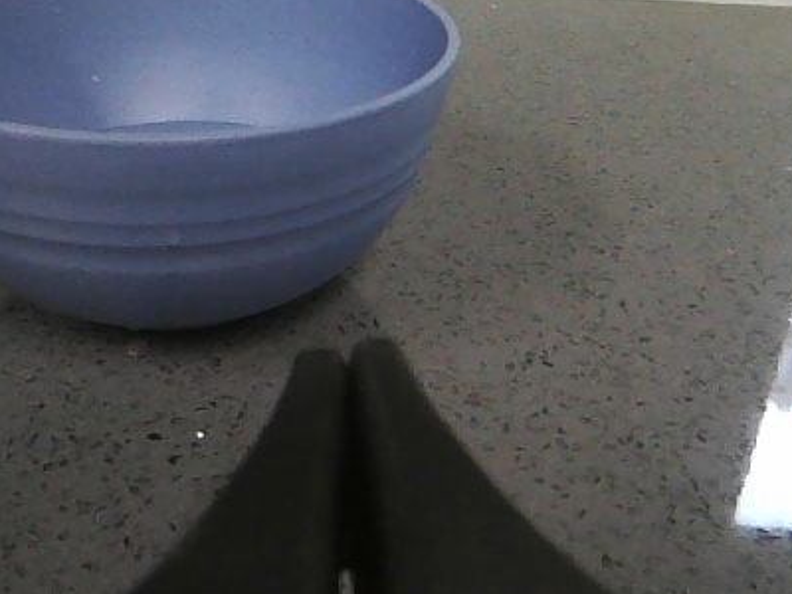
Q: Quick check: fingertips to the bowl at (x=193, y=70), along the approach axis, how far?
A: roughly 221 millimeters
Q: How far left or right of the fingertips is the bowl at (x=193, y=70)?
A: left by 52 millimeters
